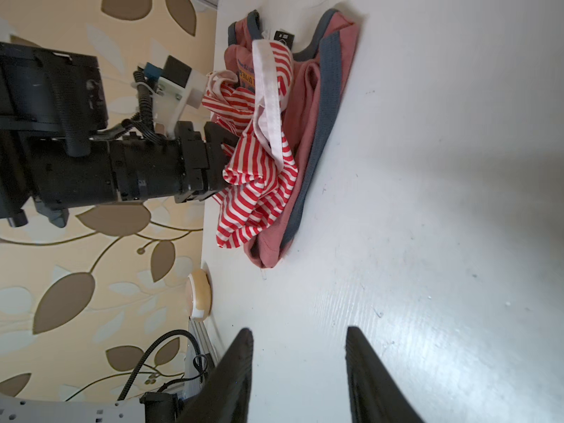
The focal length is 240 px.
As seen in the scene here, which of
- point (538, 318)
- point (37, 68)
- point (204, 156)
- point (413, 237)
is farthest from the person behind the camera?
point (204, 156)

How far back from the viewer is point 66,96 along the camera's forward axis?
185mm

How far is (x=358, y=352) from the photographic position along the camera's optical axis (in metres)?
0.080

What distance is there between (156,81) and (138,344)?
0.722m

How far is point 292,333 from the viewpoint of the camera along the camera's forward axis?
10.13 inches

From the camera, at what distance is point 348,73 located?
187 mm

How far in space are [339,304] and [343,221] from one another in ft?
0.212

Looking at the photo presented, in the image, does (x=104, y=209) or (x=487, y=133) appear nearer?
(x=487, y=133)

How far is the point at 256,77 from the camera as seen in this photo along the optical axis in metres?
0.203

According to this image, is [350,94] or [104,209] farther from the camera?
[104,209]

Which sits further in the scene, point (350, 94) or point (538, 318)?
point (350, 94)

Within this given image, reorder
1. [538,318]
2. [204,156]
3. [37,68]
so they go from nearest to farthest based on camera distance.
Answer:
1. [538,318]
2. [37,68]
3. [204,156]

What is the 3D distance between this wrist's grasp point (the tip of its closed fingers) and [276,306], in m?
0.202

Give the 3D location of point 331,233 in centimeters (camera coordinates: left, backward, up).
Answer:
(-4.4, -20.5, -1.8)

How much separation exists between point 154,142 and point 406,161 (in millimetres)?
232

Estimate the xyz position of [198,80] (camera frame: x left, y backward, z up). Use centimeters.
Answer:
(9.3, -27.1, 13.8)

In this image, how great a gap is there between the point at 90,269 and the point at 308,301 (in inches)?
24.17

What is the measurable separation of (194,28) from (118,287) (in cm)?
63.5

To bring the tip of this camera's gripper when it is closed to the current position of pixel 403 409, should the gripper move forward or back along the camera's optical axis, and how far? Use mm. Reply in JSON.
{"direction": "back", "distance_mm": 37}

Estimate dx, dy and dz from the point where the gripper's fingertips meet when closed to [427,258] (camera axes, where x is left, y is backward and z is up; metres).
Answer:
(-0.082, -0.041, 0.023)

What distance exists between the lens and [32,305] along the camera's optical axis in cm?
56.1

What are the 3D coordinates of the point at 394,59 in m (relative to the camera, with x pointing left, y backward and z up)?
(-0.076, -0.153, 0.095)

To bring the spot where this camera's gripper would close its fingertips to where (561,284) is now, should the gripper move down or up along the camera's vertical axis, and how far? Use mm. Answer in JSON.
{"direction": "up", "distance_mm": 21}

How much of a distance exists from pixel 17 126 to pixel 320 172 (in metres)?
0.233

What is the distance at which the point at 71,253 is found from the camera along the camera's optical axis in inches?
22.55

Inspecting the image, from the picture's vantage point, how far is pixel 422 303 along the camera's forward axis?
0.140 metres

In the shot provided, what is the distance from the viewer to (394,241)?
0.510 ft
